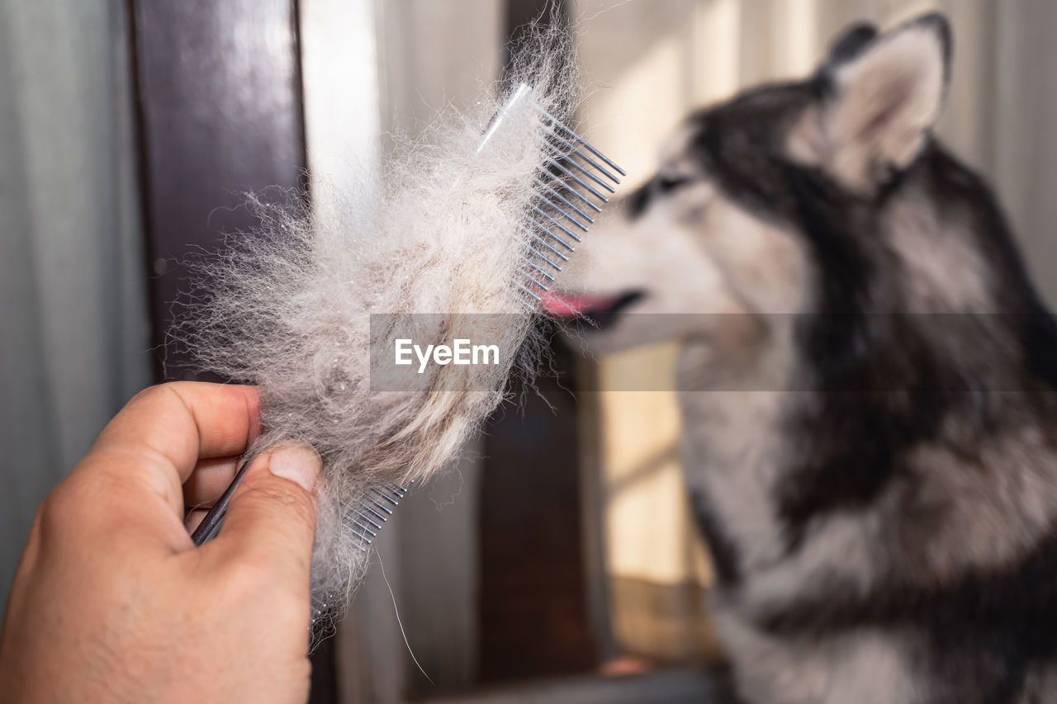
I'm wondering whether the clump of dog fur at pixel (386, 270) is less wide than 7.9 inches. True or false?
true
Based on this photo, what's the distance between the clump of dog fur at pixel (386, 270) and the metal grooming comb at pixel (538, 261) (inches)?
1.8 inches
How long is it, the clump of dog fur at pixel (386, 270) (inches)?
7.1 inches
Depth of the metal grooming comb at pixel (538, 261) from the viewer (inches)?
8.2 inches
